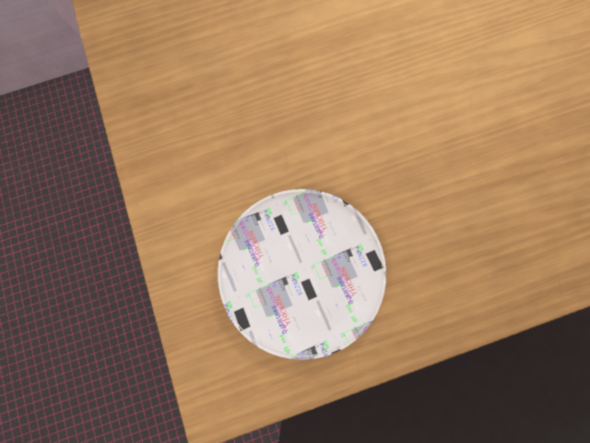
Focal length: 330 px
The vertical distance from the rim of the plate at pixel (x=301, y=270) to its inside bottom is 0.014 m.
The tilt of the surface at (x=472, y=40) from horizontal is 0 deg.
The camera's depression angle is 80 deg.
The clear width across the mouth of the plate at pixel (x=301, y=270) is 0.258 m.
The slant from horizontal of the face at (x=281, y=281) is 0 deg.
